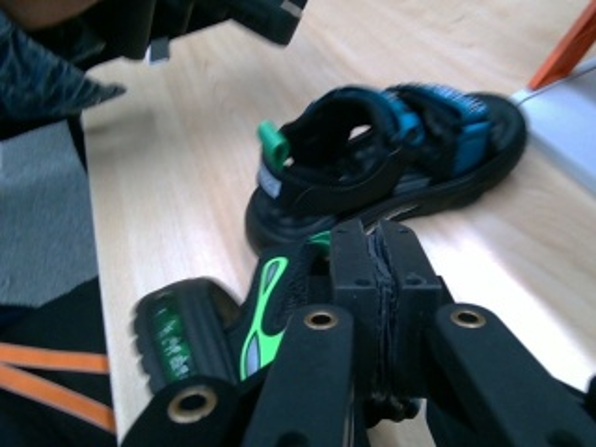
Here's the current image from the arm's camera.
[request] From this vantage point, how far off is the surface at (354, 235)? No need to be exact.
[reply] Roughly 0.11 m from the viewpoint.
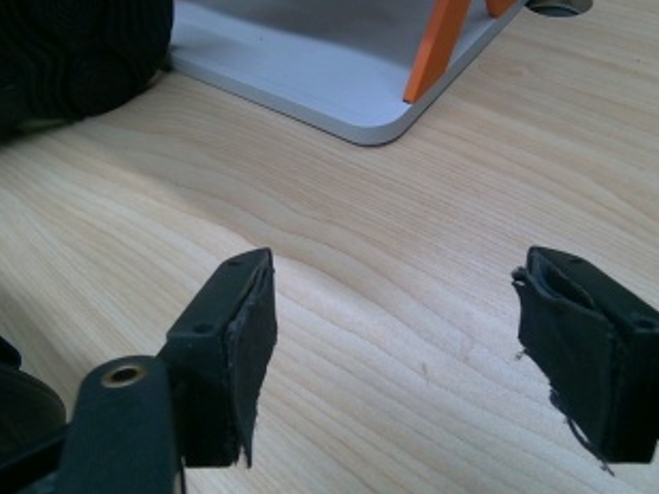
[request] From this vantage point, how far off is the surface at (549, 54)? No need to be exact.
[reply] Roughly 0.29 m from the viewpoint.
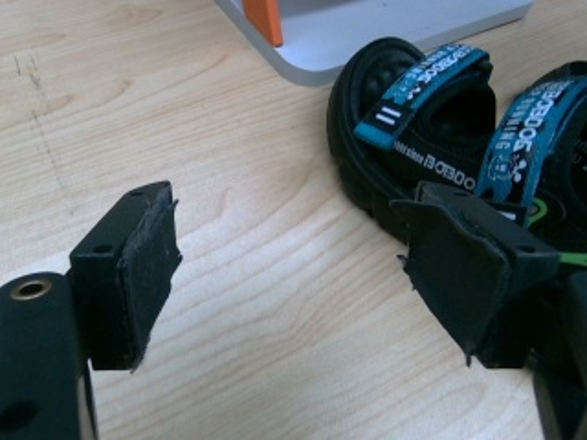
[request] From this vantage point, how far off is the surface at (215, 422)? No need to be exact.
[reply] Roughly 0.14 m from the viewpoint.
